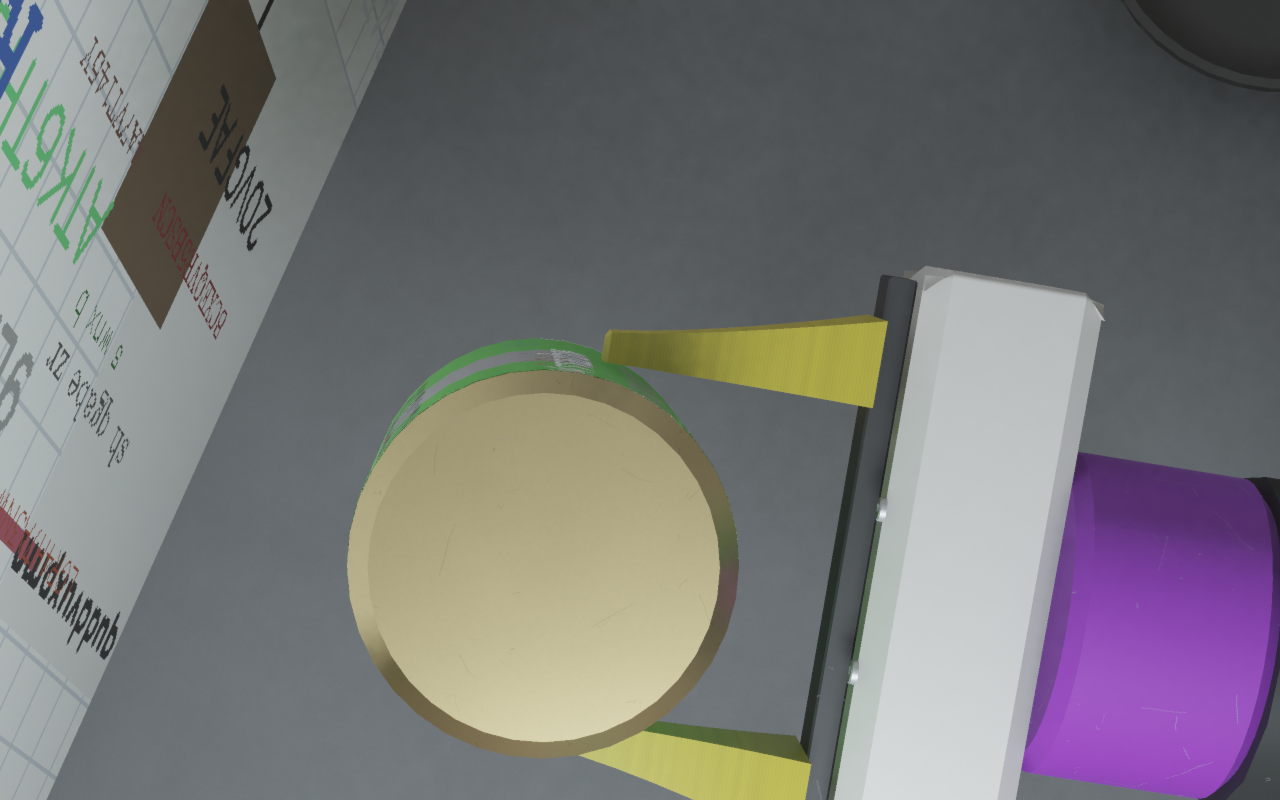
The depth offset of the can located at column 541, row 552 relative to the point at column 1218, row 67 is -27.7 cm.
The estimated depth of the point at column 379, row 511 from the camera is 49.8 cm.
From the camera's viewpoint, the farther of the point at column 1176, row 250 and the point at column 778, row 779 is the point at column 1176, row 250.
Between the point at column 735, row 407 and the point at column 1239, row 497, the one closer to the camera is the point at column 1239, row 497.
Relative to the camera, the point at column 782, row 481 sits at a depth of 77.3 cm.
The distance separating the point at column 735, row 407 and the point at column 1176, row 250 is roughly 14.0 cm.
